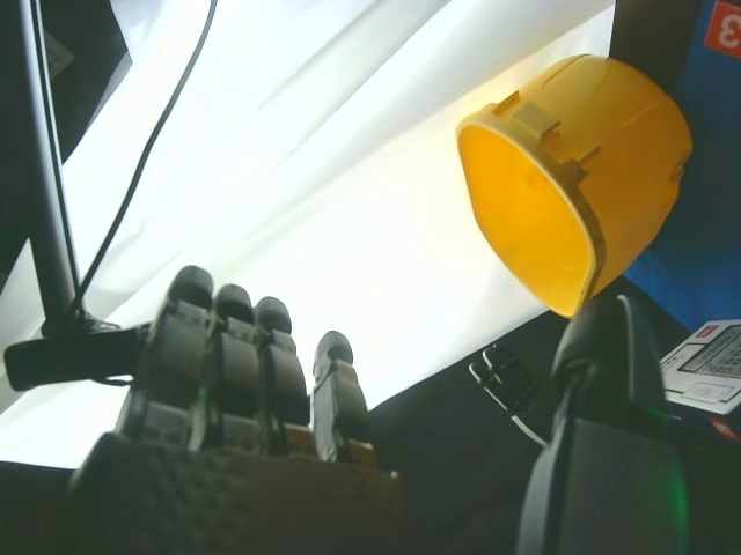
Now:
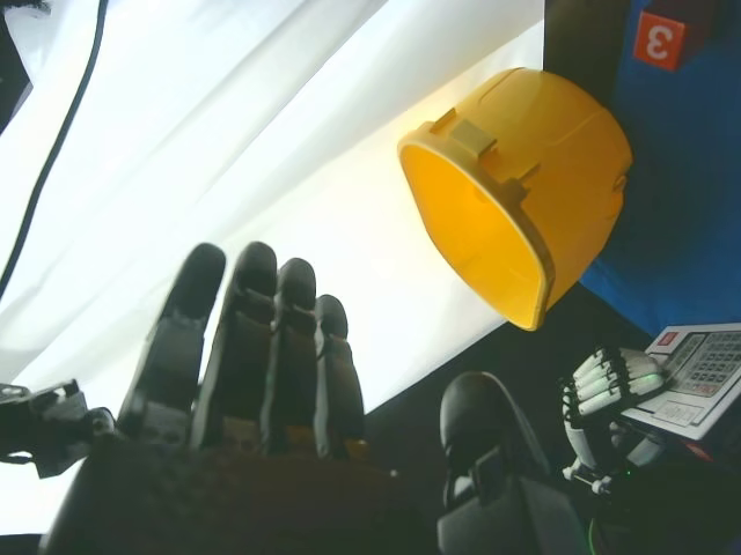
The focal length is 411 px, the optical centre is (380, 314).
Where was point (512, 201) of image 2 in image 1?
[570, 182]
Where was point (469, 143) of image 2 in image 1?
[532, 125]
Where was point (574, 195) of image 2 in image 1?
[631, 181]
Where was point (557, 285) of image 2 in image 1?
[605, 271]
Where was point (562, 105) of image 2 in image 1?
[625, 92]
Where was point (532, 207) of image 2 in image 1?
[589, 189]
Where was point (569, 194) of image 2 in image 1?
[625, 180]
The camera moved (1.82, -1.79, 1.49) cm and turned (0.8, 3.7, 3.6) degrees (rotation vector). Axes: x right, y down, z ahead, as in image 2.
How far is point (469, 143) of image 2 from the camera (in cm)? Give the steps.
Match in image 1: (532, 125)
Lens distortion: too large to triangulate
Depth ≈ 24.7 cm
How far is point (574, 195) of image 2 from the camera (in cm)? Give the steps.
Match in image 1: (631, 181)
Lens distortion: too large to triangulate
Depth ≈ 25.6 cm
